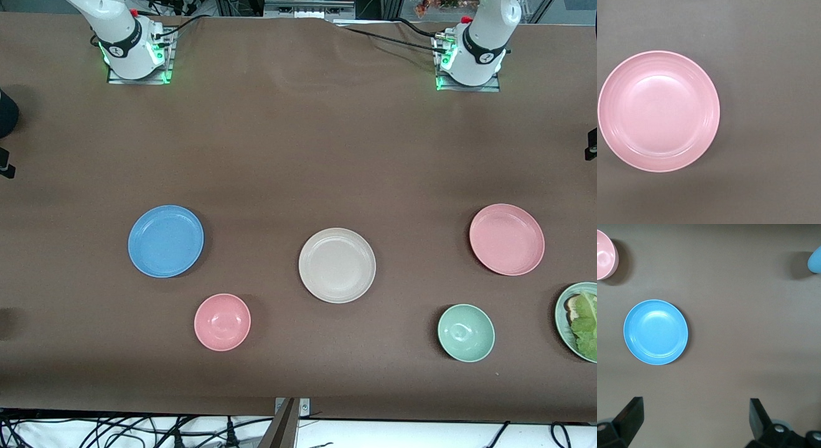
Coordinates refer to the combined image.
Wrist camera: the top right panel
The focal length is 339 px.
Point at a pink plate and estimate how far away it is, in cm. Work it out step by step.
Location: (659, 110)
Endpoints: (597, 111), (720, 111)
Span in the image = 720 − 597 = 123 px
Physical span ≈ 20.0 cm
Depth = focal length × physical span / span in the image = 339 × 20.0 / 123 = 55.1 cm
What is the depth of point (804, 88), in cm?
55.8
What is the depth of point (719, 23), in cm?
54.3
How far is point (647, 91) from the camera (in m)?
0.561
